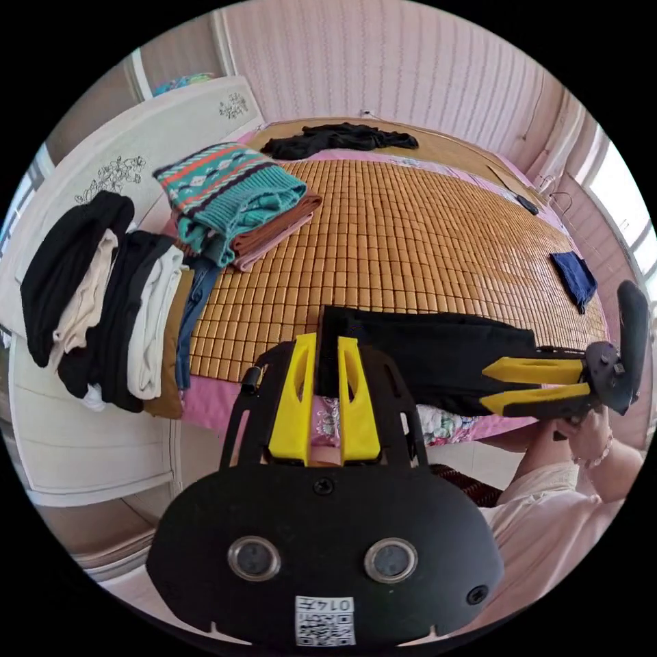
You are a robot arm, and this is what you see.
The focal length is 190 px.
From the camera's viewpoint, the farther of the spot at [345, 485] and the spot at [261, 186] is the spot at [261, 186].
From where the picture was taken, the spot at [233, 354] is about 381 mm away.
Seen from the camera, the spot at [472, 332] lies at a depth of 363 mm.
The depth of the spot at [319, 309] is 403 mm.
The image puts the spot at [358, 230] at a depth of 471 mm.
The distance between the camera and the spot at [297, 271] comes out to 436 mm.
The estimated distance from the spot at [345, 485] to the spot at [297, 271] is 443 mm.
